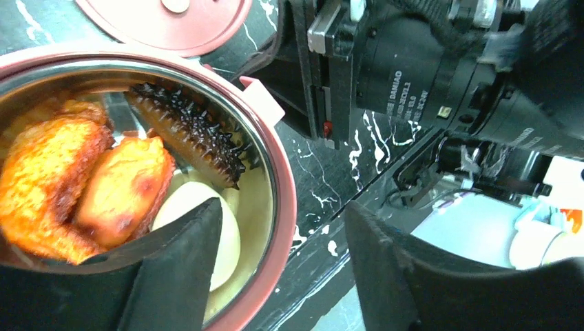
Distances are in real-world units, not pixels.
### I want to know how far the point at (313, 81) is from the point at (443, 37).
About 5.8 cm

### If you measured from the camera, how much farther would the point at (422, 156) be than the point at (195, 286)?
About 31.8 cm

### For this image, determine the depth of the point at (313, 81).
About 14.6 cm

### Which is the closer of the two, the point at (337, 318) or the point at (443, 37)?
The point at (443, 37)

